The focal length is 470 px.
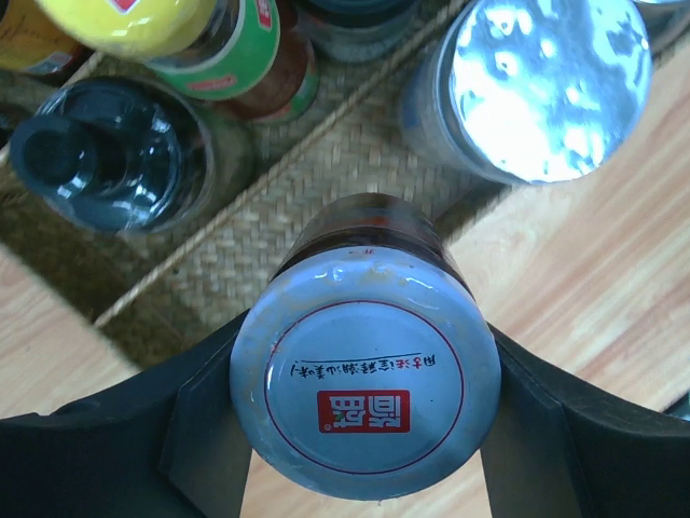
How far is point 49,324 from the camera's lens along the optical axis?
30.8 cm

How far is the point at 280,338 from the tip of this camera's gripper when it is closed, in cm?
5.5

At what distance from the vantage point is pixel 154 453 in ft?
0.239

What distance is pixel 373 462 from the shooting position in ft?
0.334

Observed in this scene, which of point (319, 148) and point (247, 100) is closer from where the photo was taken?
point (247, 100)

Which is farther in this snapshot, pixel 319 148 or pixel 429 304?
pixel 319 148

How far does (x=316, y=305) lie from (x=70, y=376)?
293 mm

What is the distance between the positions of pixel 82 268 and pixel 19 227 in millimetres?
36

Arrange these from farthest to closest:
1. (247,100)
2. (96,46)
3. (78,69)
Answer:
(78,69) > (247,100) > (96,46)

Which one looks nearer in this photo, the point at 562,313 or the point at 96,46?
the point at 96,46

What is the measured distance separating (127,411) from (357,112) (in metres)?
0.229

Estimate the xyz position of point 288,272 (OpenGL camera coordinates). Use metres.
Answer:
(-0.012, -0.003, -0.098)

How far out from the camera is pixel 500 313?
0.301 m

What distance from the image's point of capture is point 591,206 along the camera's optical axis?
0.924ft

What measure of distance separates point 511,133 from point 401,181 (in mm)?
157

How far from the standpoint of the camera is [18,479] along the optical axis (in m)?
0.051

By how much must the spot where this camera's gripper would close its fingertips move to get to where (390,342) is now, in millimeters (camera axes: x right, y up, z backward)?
(3, 3, 54)

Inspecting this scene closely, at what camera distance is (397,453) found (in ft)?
0.331

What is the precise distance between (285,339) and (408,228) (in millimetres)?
48

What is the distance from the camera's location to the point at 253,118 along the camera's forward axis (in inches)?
7.57

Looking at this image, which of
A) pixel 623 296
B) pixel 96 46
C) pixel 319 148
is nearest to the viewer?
pixel 96 46

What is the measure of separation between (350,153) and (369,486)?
206 millimetres

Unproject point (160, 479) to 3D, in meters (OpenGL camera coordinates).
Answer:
(-0.029, -0.035, -0.075)

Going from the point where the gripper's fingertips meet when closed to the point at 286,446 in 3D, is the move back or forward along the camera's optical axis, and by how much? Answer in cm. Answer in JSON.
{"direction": "back", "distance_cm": 4.6}

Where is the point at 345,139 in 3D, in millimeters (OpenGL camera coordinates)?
(1, 70, -274)

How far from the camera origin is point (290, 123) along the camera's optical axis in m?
0.271

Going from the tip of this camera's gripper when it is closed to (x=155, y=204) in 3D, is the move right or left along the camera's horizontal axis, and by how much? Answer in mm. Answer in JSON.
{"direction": "left", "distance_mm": 75}
